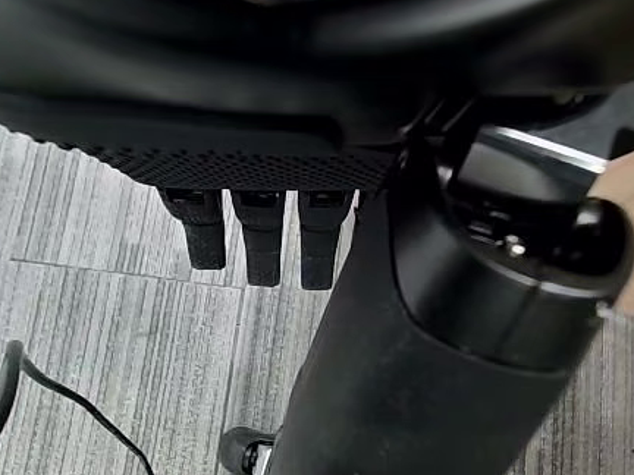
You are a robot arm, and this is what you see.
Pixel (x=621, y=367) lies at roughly 0.559 metres from the camera.
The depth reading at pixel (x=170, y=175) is 0.082 metres.
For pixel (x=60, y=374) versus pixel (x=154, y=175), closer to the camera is pixel (x=154, y=175).
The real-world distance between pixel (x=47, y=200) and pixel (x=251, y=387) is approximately 0.374 metres.
